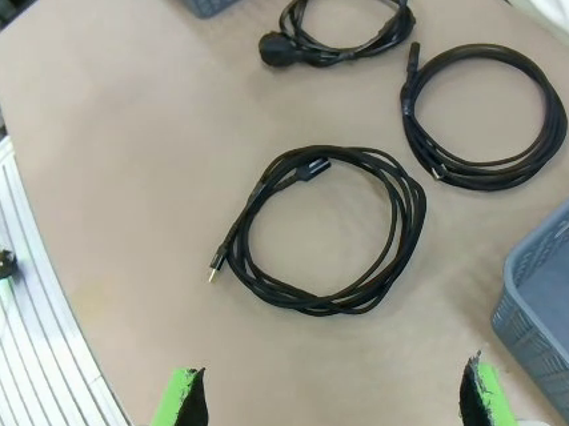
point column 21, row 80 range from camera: 65.4cm
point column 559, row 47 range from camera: 45.7cm
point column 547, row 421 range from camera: 32.2cm
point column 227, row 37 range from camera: 57.1cm
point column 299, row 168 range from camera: 45.8cm
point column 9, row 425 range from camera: 59.1cm
